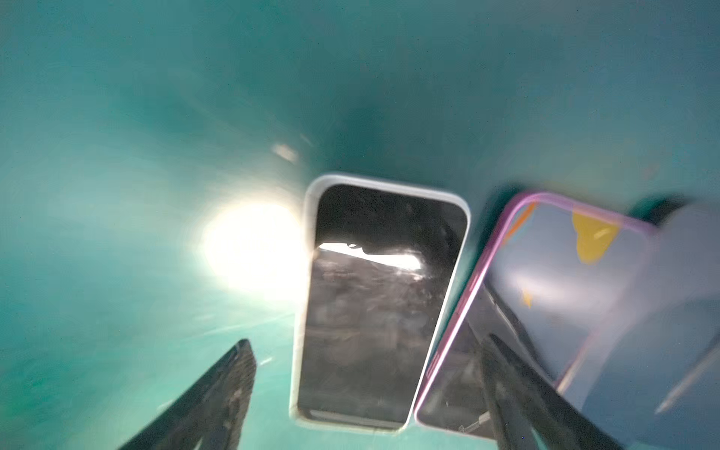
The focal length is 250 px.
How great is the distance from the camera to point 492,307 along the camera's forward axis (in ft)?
0.442

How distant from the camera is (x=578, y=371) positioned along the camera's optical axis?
15.0 centimetres

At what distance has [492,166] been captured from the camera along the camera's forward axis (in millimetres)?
116

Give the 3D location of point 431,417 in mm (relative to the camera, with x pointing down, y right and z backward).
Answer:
(125, 44, -161)

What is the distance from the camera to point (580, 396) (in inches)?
6.15

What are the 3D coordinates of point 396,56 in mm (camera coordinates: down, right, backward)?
(-56, 14, -102)

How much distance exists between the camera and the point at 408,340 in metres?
0.143

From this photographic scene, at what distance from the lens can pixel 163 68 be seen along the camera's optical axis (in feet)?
0.336

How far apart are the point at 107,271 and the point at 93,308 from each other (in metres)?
0.026

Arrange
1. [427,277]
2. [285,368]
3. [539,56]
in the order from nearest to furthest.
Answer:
[539,56] < [427,277] < [285,368]

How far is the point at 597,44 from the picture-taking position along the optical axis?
0.331 ft

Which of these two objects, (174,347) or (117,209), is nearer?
(117,209)

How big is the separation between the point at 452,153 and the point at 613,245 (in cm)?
9.3

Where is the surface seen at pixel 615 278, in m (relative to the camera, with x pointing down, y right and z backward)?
(0.035, 0.130, -0.129)

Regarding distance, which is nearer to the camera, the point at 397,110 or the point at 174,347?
the point at 397,110

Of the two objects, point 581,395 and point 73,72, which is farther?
point 581,395

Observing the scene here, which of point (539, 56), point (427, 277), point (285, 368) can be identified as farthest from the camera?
point (285, 368)

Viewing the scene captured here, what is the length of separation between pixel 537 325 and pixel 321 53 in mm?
167

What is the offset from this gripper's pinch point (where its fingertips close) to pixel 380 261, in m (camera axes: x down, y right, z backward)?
(-0.025, 0.010, -0.033)

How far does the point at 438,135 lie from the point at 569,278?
0.098 meters

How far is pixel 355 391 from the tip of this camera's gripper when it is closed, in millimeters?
82

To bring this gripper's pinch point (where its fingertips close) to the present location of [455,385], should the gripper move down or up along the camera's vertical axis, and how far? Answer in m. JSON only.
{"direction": "down", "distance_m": 0.050}

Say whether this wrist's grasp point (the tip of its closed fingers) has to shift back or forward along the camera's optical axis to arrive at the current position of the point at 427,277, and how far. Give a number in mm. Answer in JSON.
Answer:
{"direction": "forward", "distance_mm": 36}

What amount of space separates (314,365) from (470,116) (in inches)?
5.88

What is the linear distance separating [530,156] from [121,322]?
0.226m

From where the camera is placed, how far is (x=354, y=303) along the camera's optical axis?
0.449ft

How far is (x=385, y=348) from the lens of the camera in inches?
5.74
